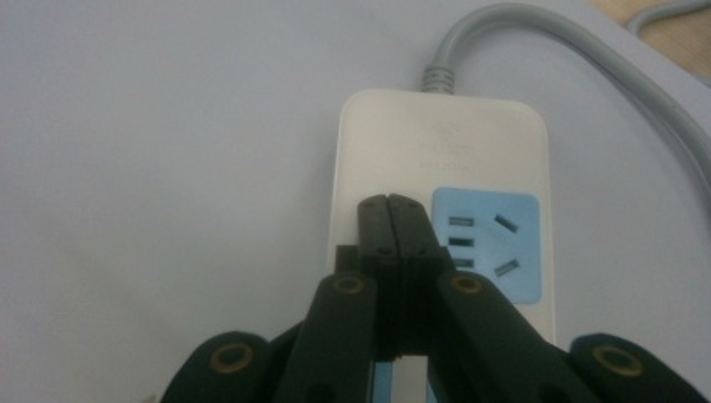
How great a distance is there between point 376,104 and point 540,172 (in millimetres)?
59

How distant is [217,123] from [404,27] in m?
0.093

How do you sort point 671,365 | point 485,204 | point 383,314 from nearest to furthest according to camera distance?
point 383,314 < point 485,204 < point 671,365

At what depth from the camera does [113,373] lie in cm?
12.8

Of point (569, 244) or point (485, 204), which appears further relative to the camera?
point (569, 244)

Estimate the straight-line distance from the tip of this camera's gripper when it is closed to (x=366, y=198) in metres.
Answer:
0.010

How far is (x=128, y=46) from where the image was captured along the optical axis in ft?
0.511

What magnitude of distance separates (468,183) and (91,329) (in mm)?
142

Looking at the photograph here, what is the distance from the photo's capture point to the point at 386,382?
8.9 cm

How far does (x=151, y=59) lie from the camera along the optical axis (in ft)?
0.508

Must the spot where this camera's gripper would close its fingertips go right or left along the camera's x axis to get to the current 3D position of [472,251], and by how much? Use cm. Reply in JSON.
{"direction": "right", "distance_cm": 2.7}

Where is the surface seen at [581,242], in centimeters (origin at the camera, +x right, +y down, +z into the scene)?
(9.1, 1.7, 14.6)

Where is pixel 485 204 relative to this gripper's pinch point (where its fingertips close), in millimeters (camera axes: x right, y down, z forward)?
(33, -6, 4)

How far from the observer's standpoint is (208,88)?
153 millimetres

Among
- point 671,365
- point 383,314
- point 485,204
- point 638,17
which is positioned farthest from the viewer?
point 638,17

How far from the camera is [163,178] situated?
5.66 inches

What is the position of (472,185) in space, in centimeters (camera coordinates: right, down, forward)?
(3.8, -0.5, 11.8)

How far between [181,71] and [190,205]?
5.9 cm

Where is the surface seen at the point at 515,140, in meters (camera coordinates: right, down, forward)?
(0.054, -0.020, 0.122)

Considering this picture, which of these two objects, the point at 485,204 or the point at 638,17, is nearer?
the point at 485,204

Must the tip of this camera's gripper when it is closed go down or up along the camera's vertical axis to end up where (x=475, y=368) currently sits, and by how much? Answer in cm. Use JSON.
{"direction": "down", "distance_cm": 1.9}

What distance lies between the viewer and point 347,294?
0.068m

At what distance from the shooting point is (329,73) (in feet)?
0.516

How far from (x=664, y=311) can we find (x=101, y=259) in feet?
0.714

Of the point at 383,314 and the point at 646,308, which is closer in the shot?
the point at 383,314

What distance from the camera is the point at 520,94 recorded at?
159mm

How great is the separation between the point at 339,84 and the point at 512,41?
0.082m
